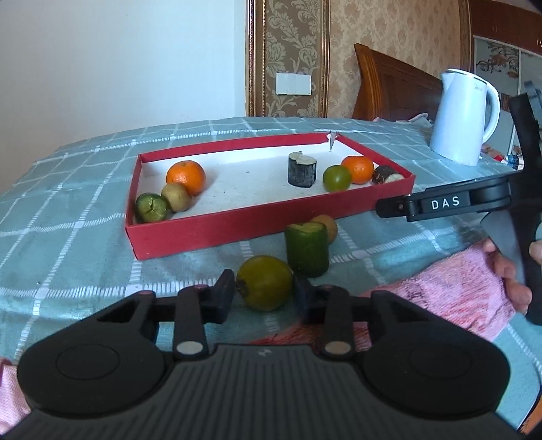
Prompt: Which has the larger depth value, the spot at (x=412, y=377) or the spot at (x=92, y=305)? Tell me briefly.
Response: the spot at (x=92, y=305)

Prompt: Roughly how far is the spot at (x=92, y=305) from the spot at (x=402, y=220) in the actual scene? Answer in a sentence.
Response: It comes to 29.4 centimetres.

Prompt: Figure out whether the spot at (x=209, y=222) or the spot at (x=402, y=220) is nearer the camera. Answer in a sentence.
Response: The spot at (x=209, y=222) is closest.

Prompt: The spot at (x=216, y=29) is how far from the camera? Tell me briefly.
Response: Estimated at 74.0 centimetres.

